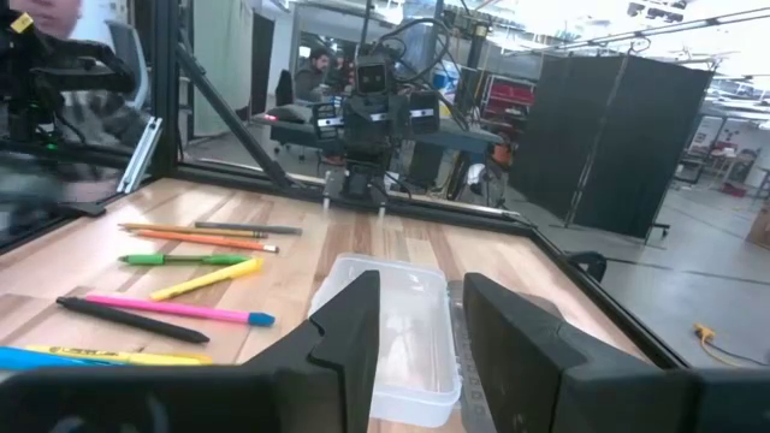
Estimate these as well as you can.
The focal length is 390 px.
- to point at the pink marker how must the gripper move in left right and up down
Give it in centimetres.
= left 13.4, down 16.6
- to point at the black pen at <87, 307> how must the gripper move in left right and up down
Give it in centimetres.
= left 27.8, down 13.9
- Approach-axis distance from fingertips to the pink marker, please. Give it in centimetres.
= 22.1
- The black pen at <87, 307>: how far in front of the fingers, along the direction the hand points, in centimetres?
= 19.9
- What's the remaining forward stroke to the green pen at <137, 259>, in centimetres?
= 29.3
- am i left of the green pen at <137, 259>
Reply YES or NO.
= NO.
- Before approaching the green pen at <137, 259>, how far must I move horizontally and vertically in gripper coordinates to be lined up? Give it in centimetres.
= left 28.8, down 13.8
